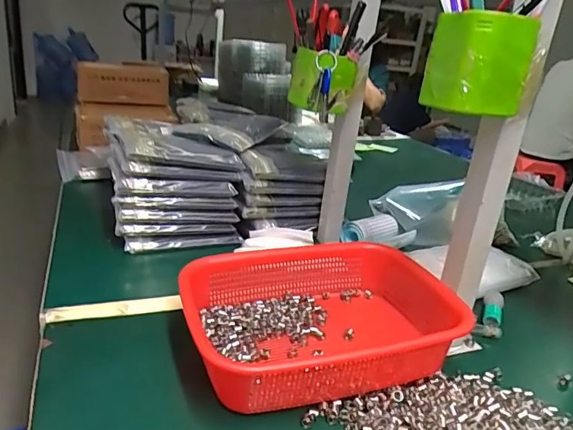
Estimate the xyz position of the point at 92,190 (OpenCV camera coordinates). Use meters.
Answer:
(-0.469, -0.060, 1.103)

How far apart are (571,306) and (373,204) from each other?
0.449 m

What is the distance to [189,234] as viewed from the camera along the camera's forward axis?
75.2 cm

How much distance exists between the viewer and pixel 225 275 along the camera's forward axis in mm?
562

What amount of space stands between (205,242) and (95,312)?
0.243m

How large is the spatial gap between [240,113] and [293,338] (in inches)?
33.52

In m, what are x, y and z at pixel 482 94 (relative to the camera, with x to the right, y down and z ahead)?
(0.167, -0.103, 0.404)

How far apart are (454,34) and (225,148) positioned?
475 millimetres

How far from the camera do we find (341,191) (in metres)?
0.790

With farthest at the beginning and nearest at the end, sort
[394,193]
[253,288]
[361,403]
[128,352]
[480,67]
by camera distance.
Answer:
[394,193] → [253,288] → [128,352] → [361,403] → [480,67]

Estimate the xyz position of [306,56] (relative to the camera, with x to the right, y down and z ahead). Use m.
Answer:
(0.028, -0.230, 0.675)

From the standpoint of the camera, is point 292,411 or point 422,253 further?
point 422,253

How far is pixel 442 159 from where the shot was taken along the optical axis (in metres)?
1.833

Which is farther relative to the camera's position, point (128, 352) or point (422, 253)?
point (422, 253)

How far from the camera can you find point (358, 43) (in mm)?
683

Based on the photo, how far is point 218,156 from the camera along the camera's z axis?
2.553 feet

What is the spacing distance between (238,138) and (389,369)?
1.637 feet

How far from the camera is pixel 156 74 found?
1.445 m

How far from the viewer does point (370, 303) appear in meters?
0.614

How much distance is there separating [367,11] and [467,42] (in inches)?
12.18

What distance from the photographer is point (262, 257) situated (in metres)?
0.581

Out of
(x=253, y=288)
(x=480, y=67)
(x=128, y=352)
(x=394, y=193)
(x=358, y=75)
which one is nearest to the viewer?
(x=480, y=67)

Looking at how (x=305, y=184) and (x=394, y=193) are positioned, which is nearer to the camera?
(x=305, y=184)
